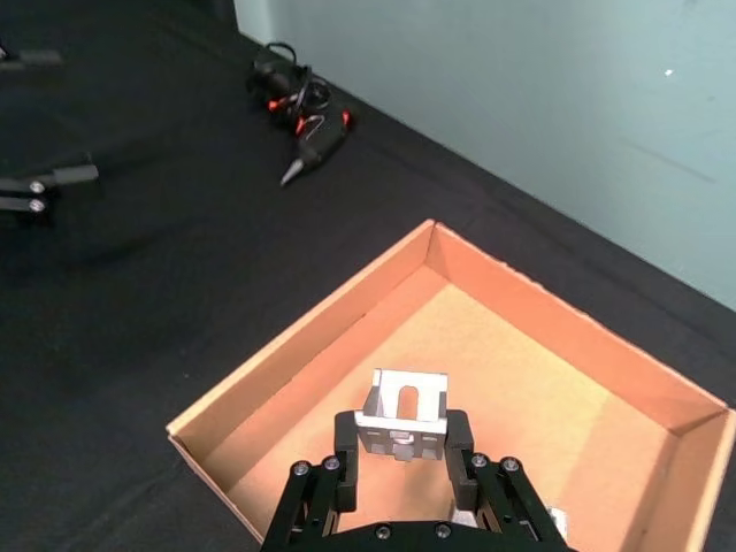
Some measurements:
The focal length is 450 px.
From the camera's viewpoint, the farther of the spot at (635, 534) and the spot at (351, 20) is the spot at (351, 20).
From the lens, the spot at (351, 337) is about 11in away.
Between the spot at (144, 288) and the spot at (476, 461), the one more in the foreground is the spot at (476, 461).
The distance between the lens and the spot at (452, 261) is 12in.
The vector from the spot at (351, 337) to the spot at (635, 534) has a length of 7in.
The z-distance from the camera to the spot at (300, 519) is 5in.
